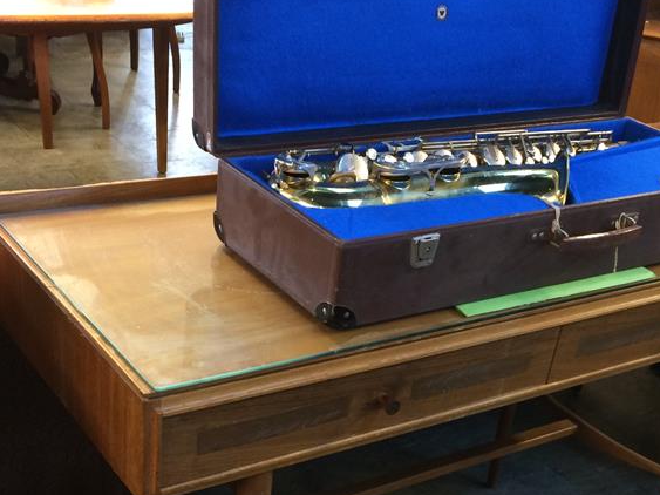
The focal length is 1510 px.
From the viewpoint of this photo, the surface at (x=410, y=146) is 268.0cm away.
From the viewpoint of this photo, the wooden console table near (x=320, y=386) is 225.1cm away.
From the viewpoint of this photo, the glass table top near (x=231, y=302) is 236.5cm away.
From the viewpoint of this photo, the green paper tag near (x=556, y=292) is 248.4cm away.
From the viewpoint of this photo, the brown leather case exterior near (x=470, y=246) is 232.3cm away.
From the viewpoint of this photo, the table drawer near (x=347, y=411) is 231.2cm away.
